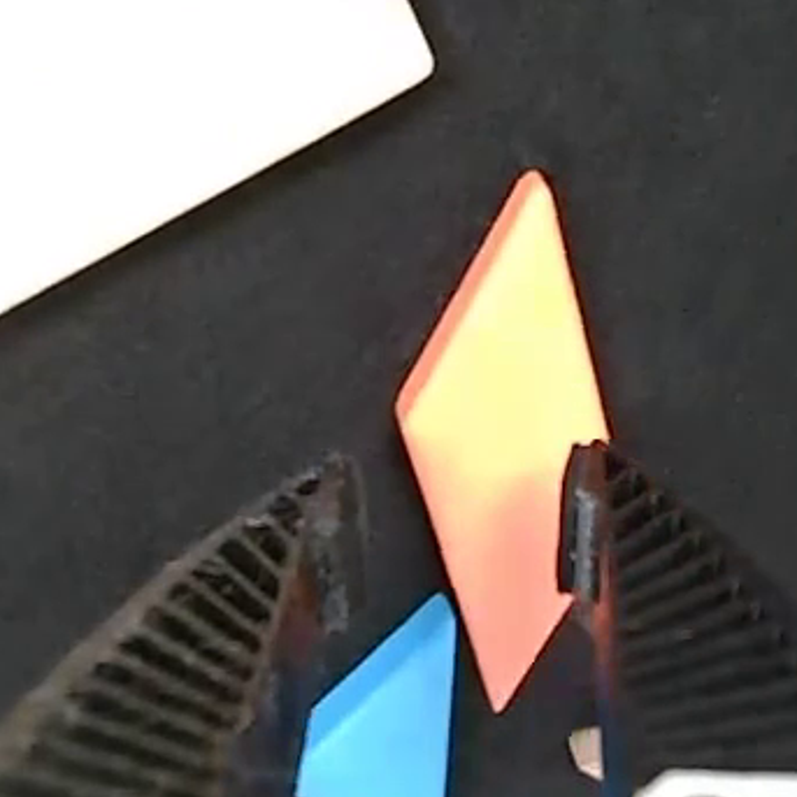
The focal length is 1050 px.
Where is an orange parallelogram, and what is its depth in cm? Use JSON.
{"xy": [498, 398], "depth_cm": 13.7}
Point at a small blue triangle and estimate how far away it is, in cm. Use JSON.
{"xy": [375, 760], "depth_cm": 15.0}
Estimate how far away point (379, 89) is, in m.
0.13
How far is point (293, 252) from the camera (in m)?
0.13
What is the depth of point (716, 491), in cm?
15.7
